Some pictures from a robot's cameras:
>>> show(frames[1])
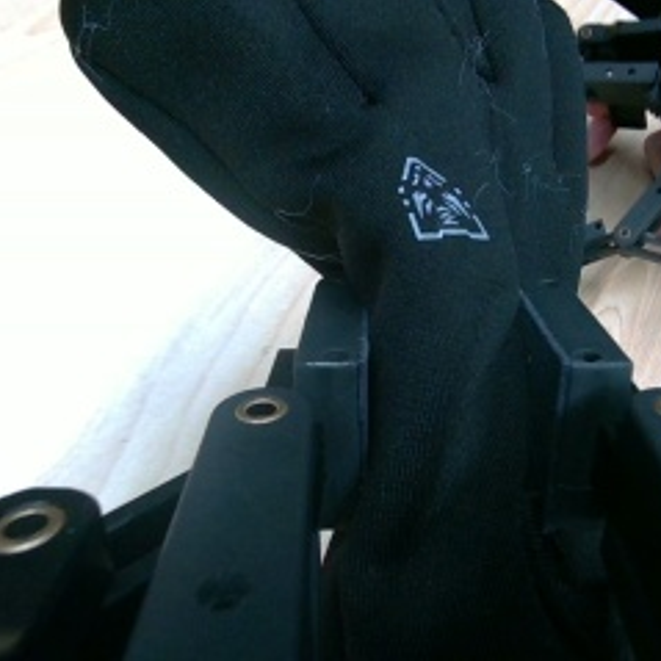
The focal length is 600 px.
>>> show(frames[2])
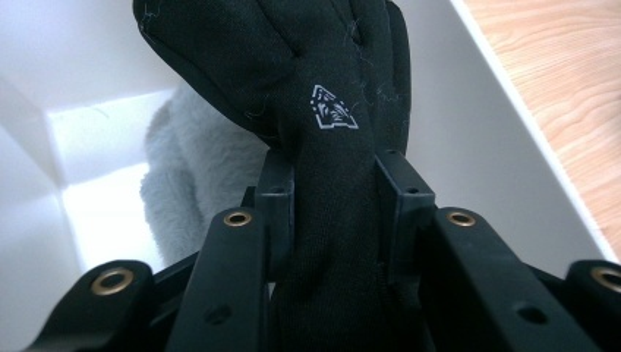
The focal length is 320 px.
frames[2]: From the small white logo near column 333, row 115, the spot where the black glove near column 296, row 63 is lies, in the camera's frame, 1.1 cm to the left, 1.7 cm up and 0.4 cm forward.
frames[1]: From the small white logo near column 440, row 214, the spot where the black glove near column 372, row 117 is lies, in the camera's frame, 1.1 cm to the left, 1.7 cm up and 0.3 cm forward.
